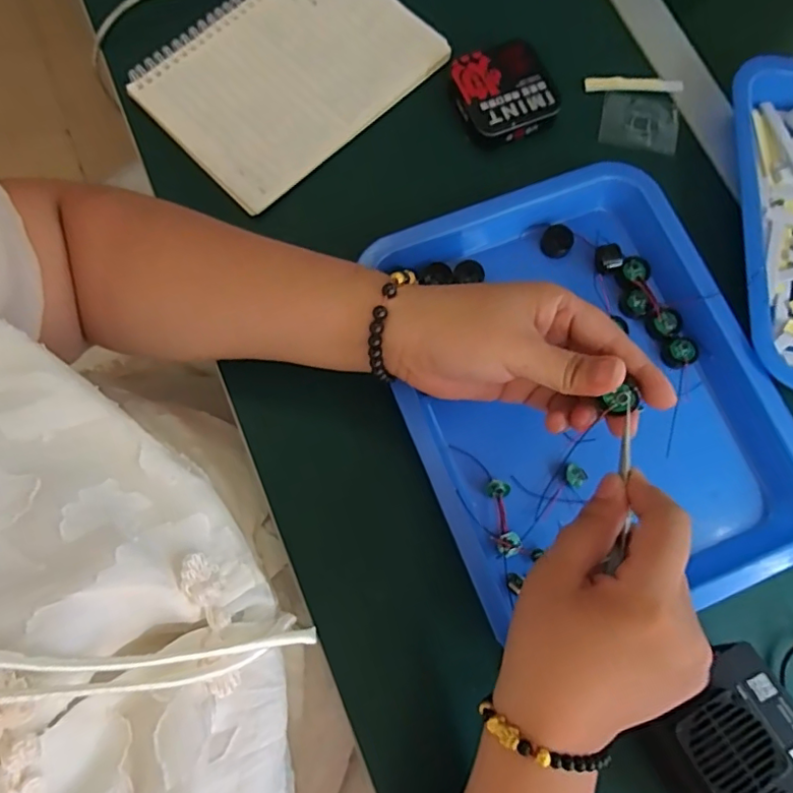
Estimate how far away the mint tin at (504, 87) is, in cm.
42.4
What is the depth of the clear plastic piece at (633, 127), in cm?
43.7
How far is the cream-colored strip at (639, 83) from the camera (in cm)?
44.2
